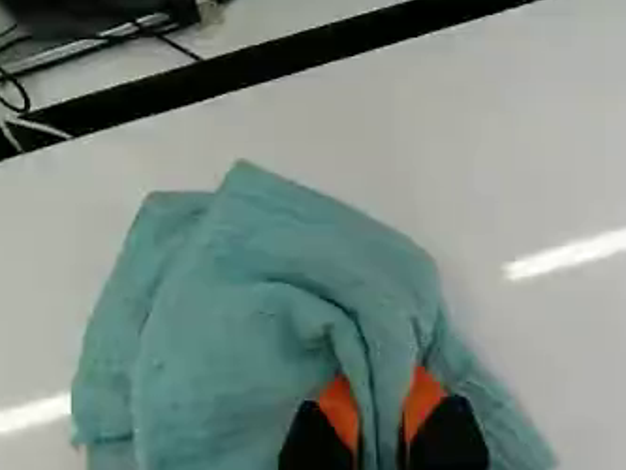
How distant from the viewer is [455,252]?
22.7 cm

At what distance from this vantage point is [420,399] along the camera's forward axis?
0.439 ft

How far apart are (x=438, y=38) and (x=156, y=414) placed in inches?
10.82

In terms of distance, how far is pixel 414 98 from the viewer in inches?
11.15

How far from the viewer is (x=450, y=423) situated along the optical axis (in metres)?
0.122

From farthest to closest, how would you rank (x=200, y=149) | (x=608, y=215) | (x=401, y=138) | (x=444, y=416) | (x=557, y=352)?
(x=200, y=149) > (x=401, y=138) > (x=608, y=215) > (x=557, y=352) > (x=444, y=416)

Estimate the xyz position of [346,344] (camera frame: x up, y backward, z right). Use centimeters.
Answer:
(-3.8, -15.3, 1.2)

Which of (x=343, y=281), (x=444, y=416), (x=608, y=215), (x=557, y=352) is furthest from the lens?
(x=608, y=215)

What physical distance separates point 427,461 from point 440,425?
13mm

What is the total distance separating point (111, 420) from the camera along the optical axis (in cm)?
20.2

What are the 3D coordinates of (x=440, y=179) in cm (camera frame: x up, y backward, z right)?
(3.1, -25.1, 7.2)

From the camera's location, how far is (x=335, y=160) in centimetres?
27.1

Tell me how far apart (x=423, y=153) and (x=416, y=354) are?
146 millimetres

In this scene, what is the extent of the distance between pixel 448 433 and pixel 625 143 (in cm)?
21.2

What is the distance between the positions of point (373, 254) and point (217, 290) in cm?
6.8

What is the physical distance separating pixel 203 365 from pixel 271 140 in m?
0.151

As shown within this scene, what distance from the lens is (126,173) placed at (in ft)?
0.972

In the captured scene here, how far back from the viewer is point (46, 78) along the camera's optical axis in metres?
0.342

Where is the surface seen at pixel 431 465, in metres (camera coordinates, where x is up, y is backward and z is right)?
(-0.063, -0.111, 0.032)

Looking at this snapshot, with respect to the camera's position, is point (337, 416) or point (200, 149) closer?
point (337, 416)

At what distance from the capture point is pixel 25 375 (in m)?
0.242

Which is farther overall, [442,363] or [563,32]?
[563,32]

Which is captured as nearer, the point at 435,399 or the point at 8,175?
the point at 435,399
